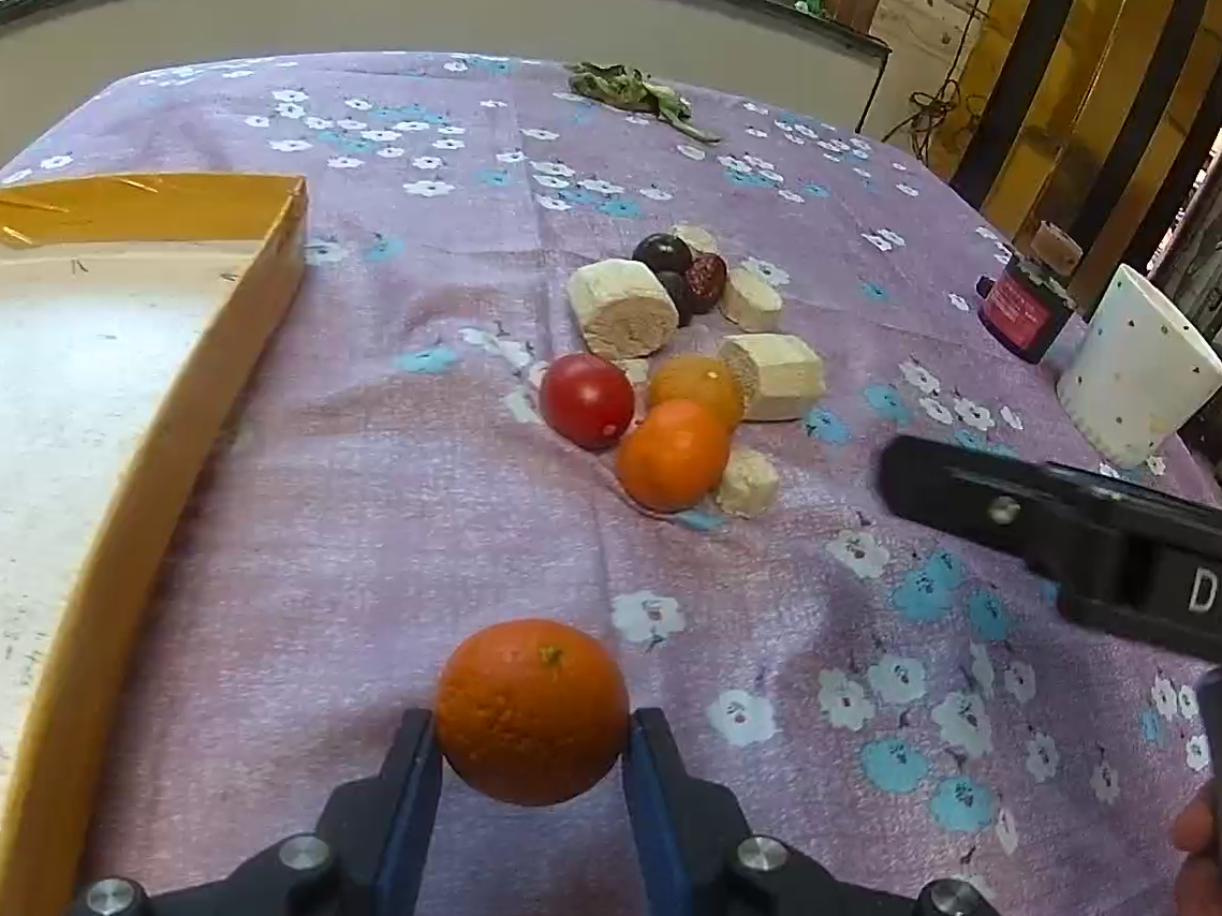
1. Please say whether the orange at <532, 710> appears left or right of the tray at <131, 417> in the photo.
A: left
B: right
B: right
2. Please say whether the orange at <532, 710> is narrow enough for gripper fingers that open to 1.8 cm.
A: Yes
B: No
B: No
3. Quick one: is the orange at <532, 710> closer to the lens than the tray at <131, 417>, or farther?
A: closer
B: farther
A: closer
